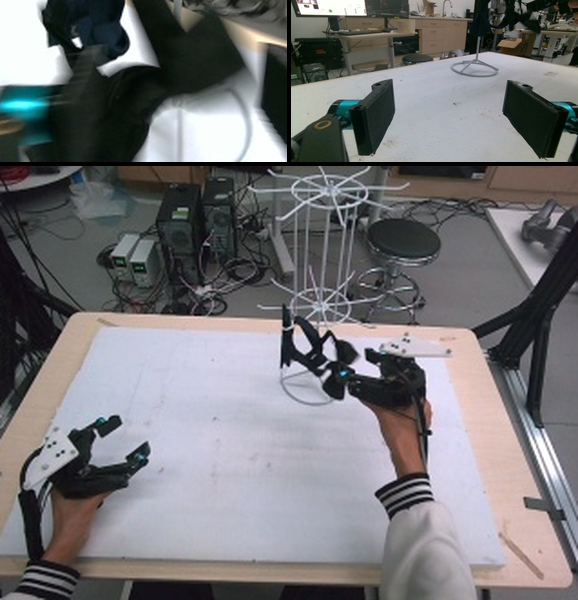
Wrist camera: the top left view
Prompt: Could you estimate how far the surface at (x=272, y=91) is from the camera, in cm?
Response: Approximately 9.1 cm

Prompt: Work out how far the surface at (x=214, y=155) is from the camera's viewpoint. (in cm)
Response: Approximately 27.6 cm

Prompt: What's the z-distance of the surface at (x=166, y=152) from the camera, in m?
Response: Approximately 0.278 m

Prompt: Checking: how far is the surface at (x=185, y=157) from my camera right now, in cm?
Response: Approximately 27.6 cm

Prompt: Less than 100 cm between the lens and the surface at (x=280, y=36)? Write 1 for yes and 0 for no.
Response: 0

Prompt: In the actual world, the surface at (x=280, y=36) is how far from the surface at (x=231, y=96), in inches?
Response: Approximately 48.9 in

